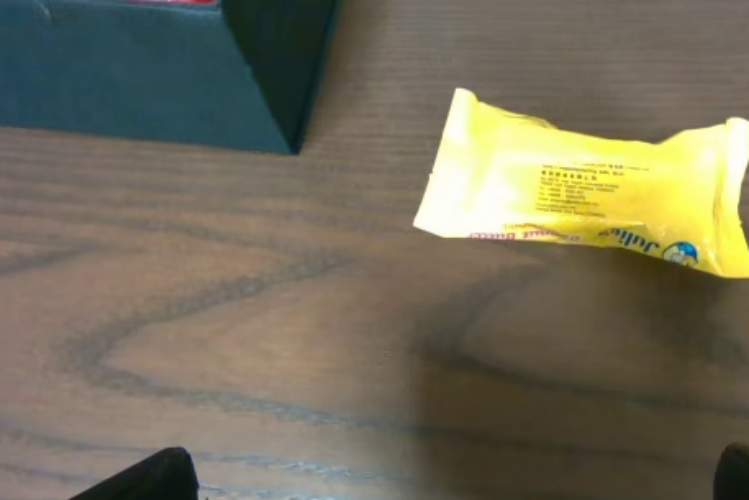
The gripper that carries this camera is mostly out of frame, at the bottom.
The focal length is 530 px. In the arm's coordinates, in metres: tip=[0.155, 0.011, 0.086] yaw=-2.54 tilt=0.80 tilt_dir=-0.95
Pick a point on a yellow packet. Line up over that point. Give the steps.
Yellow packet: at (538, 182)
Where the gripper would land: (454, 493)
Error right in the image ≈ 0.033 m
Error up in the image ≈ 0.111 m
Image right, in the arm's axes = (cos(yaw), sin(yaw)) = (cos(-2.54), sin(-2.54)) = (-0.824, -0.566)
Image up, in the arm's axes = (-sin(yaw), cos(yaw)) = (0.566, -0.824)
Move = error right × image right + error up × image up = 0.033 × (-0.824, -0.566) + 0.111 × (0.566, -0.824) = (0.036, -0.110) m
New position = tip + move = (0.155, 0.011) + (0.036, -0.110) = (0.191, -0.099) m
Distance to move = √(0.036² + (-0.110)²) = 0.116 m
Already lined up (within 0.02 m)? 0.116 ≥ 0.02, so no
